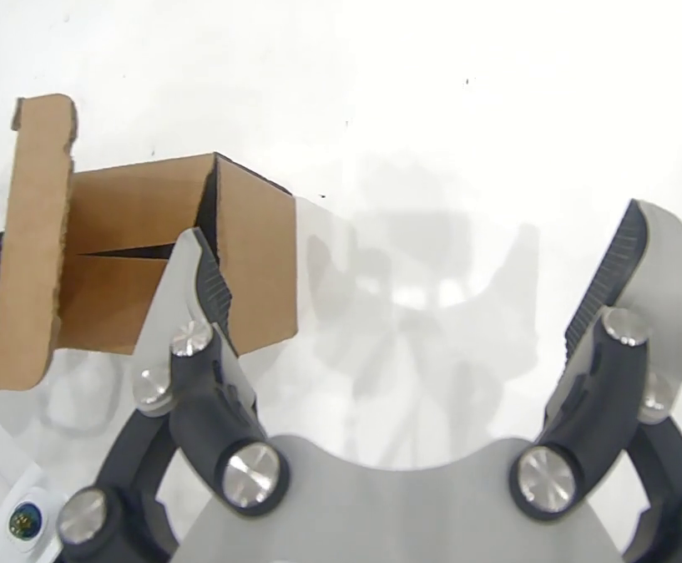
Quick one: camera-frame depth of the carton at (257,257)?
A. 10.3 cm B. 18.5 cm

B.

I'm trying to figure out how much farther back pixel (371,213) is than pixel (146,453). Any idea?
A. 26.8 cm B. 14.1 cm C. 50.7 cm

B.

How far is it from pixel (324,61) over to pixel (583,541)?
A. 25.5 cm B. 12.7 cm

A.

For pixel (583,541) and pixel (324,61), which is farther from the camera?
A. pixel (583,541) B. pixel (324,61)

B.

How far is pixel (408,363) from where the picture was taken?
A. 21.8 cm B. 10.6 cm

A.

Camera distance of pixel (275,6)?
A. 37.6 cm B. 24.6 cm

B.

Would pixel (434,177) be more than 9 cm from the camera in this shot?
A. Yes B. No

A.

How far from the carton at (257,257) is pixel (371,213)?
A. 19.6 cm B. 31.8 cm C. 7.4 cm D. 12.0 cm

C.

